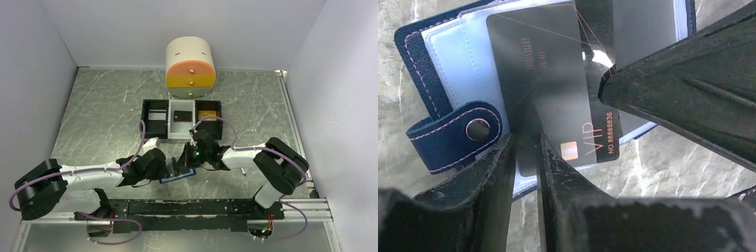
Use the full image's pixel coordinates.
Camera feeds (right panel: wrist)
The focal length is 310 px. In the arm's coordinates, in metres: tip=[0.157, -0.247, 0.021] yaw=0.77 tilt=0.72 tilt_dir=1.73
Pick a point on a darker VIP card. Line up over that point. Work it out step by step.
Darker VIP card: at (600, 138)
Where the gripper would land: (534, 139)
Error right in the picture ~ 0.033 m
Error up in the picture ~ -0.002 m
Picture right, in the arm's axes = (cos(yaw), sin(yaw)) = (cos(0.77), sin(0.77)) = (0.718, 0.696)
Picture up, in the arm's axes = (-sin(yaw), cos(yaw)) = (-0.696, 0.718)
Move = error right * picture right + error up * picture up = 0.033 * (0.718, 0.696) + (-0.002) * (-0.696, 0.718) = (0.025, 0.022) m
New position = tip + move = (0.157, -0.247) + (0.025, 0.022) = (0.182, -0.225) m
Length of the move = sqrt(0.025**2 + 0.022**2) = 0.033 m
Lined up before moving (within 0.02 m)? 0.033 >= 0.02, so no
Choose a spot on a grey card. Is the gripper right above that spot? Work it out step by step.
Grey card: at (534, 72)
Where the gripper would land: (534, 139)
Error right in the picture ~ -0.002 m
Error up in the picture ~ 0.035 m
Picture right, in the arm's axes = (cos(yaw), sin(yaw)) = (cos(0.77), sin(0.77)) = (0.718, 0.696)
Picture up, in the arm's axes = (-sin(yaw), cos(yaw)) = (-0.696, 0.718)
Move = error right * picture right + error up * picture up = -0.002 * (0.718, 0.696) + 0.035 * (-0.696, 0.718) = (-0.026, 0.024) m
New position = tip + move = (0.157, -0.247) + (-0.026, 0.024) = (0.131, -0.223) m
Length of the move = sqrt((-0.026)**2 + 0.024**2) = 0.035 m
Lined up (within 0.02 m)? 0.035 >= 0.02, so no
